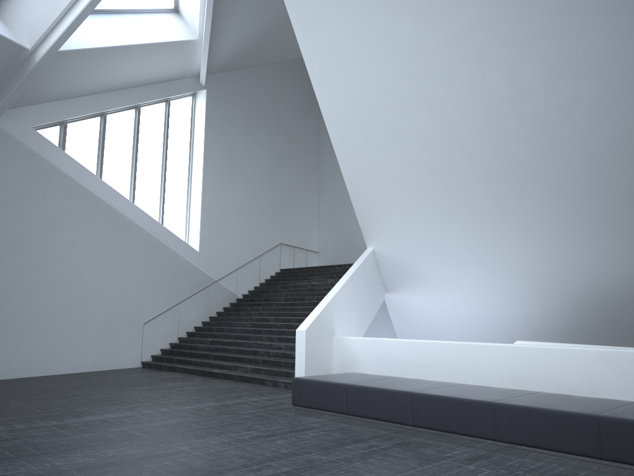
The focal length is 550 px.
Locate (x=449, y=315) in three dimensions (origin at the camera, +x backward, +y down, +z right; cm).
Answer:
(-1735, 244, 420)

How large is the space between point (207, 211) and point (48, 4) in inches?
365

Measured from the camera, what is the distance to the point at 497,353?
10415 mm

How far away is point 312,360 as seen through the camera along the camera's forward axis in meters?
12.0

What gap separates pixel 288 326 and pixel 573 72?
989cm

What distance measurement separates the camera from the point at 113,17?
564 inches

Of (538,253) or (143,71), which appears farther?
(143,71)

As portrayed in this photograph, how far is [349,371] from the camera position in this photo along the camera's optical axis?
1294 cm

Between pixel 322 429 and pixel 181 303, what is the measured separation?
11.4 meters

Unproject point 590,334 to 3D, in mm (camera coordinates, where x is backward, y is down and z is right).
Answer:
(-13671, 2413, 6806)

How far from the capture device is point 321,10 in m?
11.4

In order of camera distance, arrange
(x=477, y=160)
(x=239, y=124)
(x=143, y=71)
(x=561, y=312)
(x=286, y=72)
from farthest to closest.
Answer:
1. (x=286, y=72)
2. (x=239, y=124)
3. (x=143, y=71)
4. (x=561, y=312)
5. (x=477, y=160)

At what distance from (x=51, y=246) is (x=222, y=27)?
27.4 ft

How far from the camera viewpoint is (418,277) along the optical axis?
16.8 m

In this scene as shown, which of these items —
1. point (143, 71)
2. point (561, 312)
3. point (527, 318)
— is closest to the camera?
point (561, 312)

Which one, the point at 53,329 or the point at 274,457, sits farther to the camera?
the point at 53,329

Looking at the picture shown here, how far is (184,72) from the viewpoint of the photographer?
18.2 meters

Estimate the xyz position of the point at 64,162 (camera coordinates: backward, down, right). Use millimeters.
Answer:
(-14399, -1973, -6617)

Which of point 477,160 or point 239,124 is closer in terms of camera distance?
point 477,160

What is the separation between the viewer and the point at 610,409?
6037 millimetres

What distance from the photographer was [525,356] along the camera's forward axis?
10.0 metres

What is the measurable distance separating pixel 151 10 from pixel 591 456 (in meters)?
15.1

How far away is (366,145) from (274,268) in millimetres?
10360
